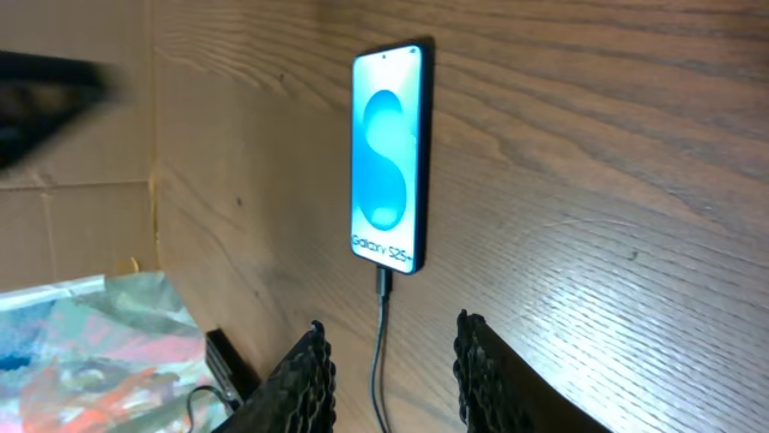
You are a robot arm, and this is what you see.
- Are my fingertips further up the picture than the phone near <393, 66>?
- No.
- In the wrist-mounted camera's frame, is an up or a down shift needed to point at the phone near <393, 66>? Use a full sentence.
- The gripper, to aim squarely at the phone near <393, 66>, must move in the image up.
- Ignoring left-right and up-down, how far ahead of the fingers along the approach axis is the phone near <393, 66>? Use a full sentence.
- Along the gripper's pointing direction, the phone near <393, 66> lies ahead of the fingertips by 0.213 m.
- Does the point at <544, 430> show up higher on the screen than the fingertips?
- No.
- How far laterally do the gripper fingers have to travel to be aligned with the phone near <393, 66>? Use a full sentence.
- The left/right displacement of the phone near <393, 66> relative to the tool tip is 0.007 m to the right.
